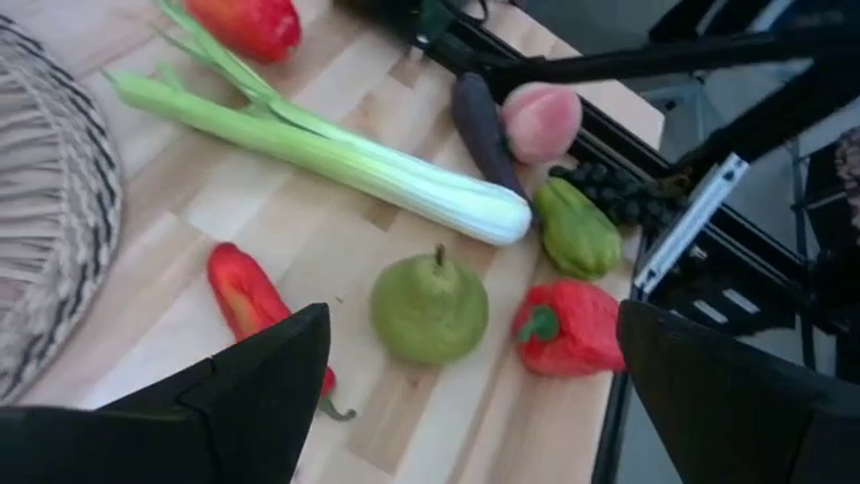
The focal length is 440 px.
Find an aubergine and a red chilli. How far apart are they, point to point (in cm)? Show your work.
Aubergine: pixel (479, 128), depth ≈ 40.8 cm
Red chilli: pixel (242, 296), depth ≈ 26.3 cm
Difference across the image ≈ 21.2 cm
Depth difference = 40.8 − 26.3 = 14.5 cm
Straight-line distance = √(difference across the image² + depth difference²) = √(21.2² + 14.5²) = 25.7 cm
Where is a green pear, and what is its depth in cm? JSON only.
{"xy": [430, 308], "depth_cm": 25.6}
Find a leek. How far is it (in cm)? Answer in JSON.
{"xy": [336, 148], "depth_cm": 32.5}
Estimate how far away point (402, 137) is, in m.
0.40
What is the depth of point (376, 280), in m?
0.30
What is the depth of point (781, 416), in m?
0.06
